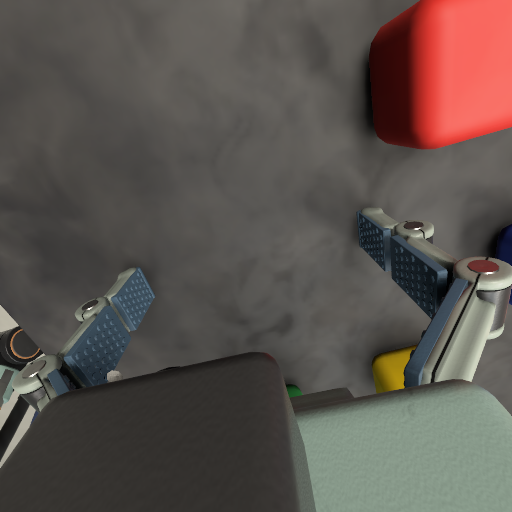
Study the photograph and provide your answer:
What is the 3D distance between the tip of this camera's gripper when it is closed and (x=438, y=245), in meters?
0.122

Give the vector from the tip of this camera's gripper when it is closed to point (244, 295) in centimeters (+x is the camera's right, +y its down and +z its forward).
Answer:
(-0.4, 2.7, 1.4)

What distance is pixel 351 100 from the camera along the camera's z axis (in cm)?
13.5

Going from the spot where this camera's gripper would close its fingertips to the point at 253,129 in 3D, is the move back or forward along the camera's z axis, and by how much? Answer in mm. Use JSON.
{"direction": "back", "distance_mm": 33}

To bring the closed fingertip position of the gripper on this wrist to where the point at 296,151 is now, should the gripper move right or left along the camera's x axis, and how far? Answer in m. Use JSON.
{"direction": "right", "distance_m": 0.026}

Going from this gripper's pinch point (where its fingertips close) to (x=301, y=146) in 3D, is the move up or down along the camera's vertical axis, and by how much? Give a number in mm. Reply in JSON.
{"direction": "up", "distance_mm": 59}

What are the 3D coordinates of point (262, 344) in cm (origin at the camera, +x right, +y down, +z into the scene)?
(0.5, 6.8, 20.8)

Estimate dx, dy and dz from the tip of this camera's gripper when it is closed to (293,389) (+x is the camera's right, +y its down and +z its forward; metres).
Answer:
(0.035, 0.108, 0.045)

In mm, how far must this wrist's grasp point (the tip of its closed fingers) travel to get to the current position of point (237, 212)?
30

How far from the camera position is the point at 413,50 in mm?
91

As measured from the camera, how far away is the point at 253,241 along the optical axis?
168mm

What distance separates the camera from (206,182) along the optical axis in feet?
0.495

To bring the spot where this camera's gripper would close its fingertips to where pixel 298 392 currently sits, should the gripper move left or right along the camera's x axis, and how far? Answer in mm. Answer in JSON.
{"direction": "right", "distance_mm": 39}

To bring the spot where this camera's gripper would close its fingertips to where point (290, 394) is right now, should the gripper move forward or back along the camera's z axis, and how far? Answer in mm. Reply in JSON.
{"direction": "forward", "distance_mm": 41}

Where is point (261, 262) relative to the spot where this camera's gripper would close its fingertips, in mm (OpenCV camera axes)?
(8, 4, 3)

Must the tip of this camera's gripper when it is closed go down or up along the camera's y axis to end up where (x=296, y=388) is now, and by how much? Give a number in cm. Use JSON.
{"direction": "down", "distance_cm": 10.8}

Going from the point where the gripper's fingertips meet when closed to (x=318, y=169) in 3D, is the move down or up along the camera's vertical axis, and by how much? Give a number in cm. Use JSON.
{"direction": "up", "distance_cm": 4.8}
